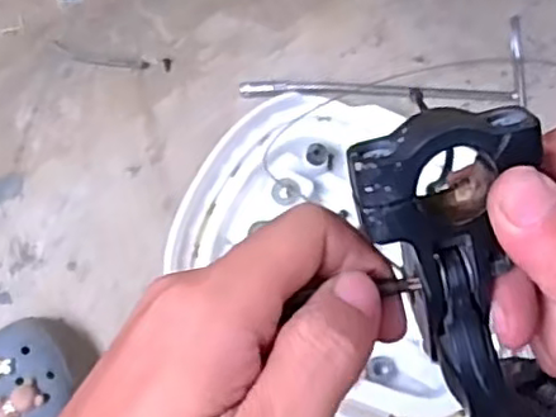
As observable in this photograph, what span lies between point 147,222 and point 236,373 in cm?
58.2

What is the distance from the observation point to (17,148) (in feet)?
2.609

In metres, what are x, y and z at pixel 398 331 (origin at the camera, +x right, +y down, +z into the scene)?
(0.035, 0.035, 0.226)

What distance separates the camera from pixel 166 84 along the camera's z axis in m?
0.810

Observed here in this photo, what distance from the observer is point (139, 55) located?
2.694ft

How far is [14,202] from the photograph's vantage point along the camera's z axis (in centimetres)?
77.8

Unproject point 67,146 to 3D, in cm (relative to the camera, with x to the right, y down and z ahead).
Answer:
(-20.4, -6.1, 79.2)

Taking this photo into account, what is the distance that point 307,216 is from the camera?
0.213 meters

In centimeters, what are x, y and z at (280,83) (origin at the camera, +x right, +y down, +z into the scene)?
(0.4, -12.4, 78.7)

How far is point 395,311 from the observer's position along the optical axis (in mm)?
227

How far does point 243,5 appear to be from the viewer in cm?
83.3

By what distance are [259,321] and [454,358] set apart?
65mm

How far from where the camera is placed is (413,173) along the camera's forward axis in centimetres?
20.0

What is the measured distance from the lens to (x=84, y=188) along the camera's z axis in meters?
0.776
